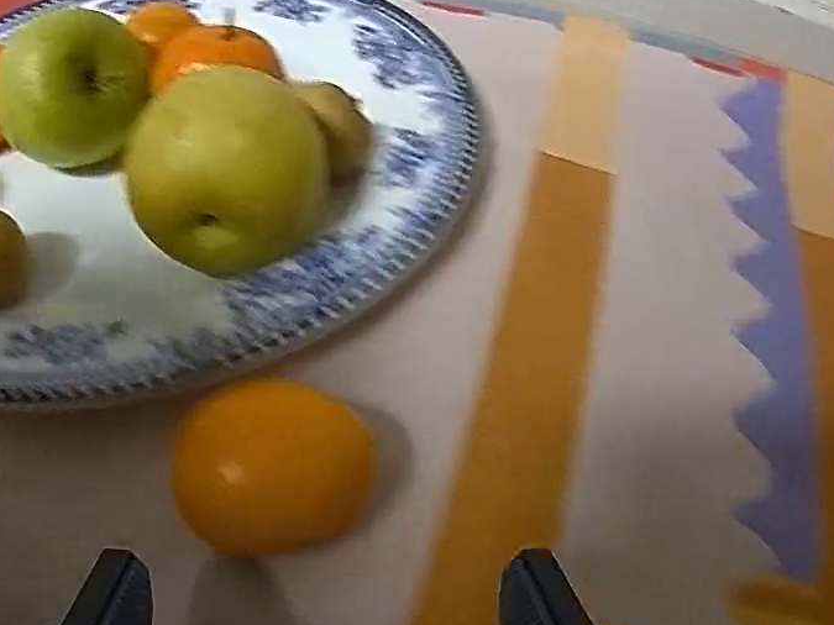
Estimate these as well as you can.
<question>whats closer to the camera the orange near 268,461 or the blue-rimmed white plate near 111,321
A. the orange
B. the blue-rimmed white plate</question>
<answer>A</answer>
